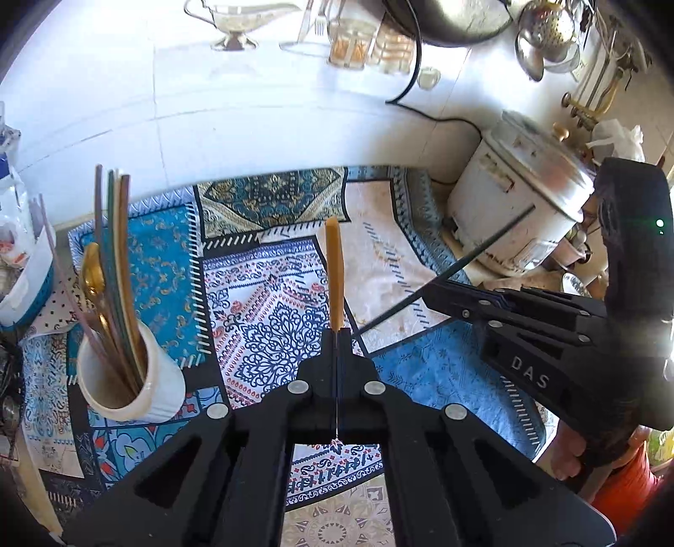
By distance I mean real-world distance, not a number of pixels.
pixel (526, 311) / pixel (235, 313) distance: 29.1 centimetres.
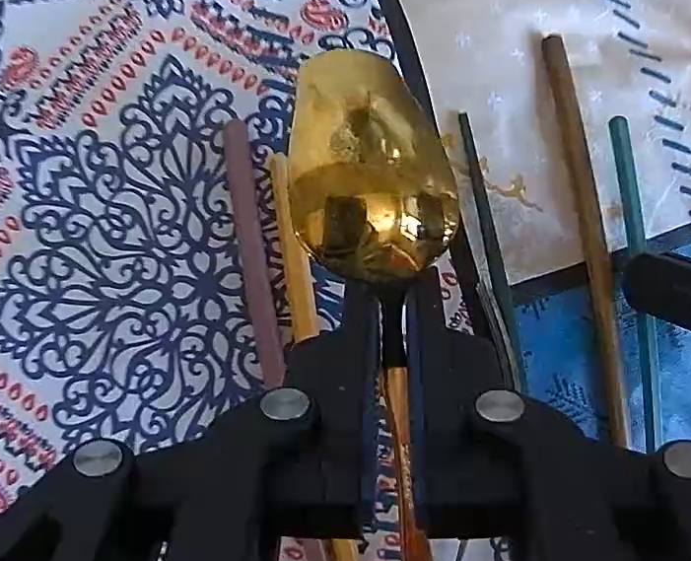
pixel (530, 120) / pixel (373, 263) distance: 12.3 centimetres.
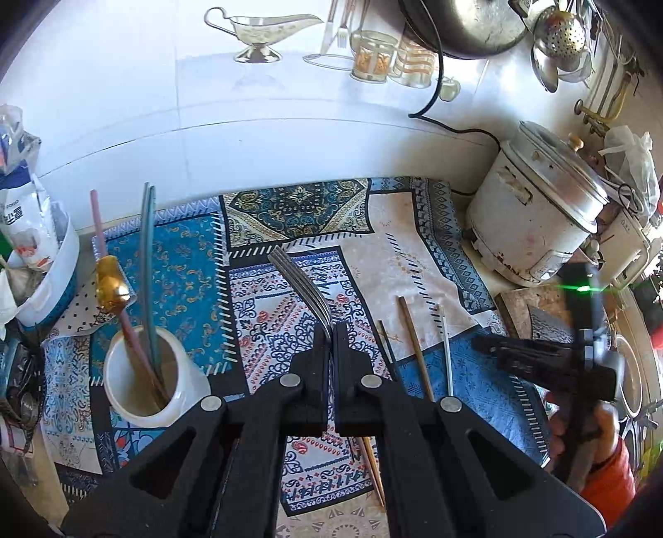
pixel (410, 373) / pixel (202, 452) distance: 29.4 centimetres.
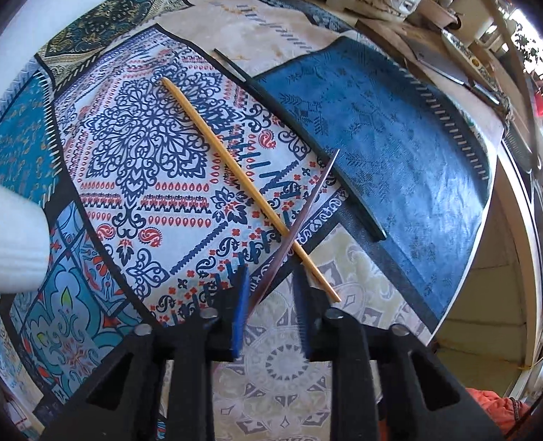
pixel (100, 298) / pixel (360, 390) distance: 16.5 centimetres.
